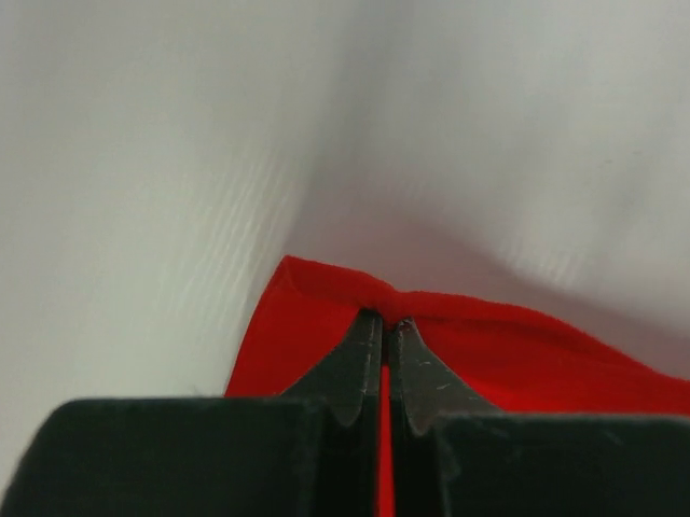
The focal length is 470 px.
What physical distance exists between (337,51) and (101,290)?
170mm

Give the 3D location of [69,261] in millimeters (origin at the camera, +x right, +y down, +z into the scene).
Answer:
(-140, 1, 249)

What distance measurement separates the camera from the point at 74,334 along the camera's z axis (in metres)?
0.258

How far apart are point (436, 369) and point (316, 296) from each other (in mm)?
152

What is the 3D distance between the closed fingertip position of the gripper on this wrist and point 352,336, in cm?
3.6

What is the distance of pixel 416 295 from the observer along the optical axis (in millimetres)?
239

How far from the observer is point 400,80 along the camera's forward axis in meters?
0.216

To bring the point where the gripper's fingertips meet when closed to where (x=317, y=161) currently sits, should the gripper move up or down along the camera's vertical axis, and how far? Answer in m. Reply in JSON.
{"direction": "up", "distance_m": 0.067}

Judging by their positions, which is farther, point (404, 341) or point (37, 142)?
point (37, 142)

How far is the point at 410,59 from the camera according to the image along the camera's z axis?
214mm

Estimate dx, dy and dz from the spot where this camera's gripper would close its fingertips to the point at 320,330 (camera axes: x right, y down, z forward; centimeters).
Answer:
(-2.5, 1.7, 9.2)

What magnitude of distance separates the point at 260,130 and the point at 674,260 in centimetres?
21.9

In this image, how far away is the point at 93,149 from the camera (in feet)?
0.769

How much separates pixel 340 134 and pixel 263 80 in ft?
0.141

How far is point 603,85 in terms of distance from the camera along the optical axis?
0.210 meters

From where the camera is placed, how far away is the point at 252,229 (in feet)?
0.781

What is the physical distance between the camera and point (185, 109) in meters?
0.227

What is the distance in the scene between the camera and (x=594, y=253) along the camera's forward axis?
22.9cm

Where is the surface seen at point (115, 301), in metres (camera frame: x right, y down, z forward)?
(-0.119, 0.022, 0.252)

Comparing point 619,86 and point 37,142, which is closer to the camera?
point 619,86

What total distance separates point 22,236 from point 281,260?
132 mm

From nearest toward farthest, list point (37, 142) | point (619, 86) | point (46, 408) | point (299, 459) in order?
point (299, 459) → point (619, 86) → point (37, 142) → point (46, 408)

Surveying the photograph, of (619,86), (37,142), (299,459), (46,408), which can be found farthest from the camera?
(46,408)

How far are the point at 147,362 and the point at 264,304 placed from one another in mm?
74

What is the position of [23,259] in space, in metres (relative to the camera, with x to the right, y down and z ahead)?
(-0.164, 0.000, 0.250)

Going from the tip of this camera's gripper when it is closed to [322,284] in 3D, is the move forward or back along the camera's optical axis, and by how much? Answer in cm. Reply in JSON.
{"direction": "forward", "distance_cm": 9.1}
